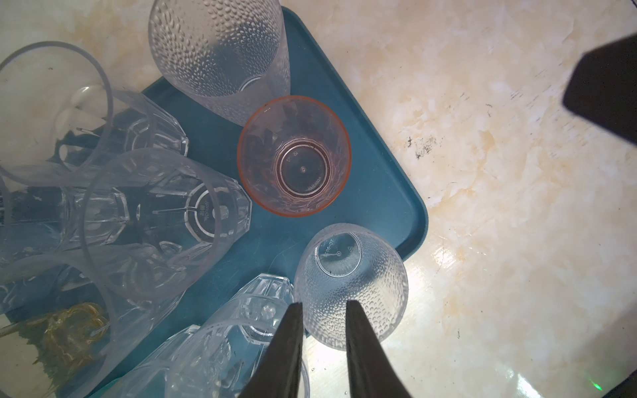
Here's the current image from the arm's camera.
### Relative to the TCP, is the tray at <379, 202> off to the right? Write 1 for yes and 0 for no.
1

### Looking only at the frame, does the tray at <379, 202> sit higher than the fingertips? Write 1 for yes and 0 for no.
1

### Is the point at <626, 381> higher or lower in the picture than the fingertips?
lower

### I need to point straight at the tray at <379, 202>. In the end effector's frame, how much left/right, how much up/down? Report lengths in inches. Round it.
2 inches to the right, 1 inch down

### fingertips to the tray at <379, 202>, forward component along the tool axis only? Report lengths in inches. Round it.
5 inches

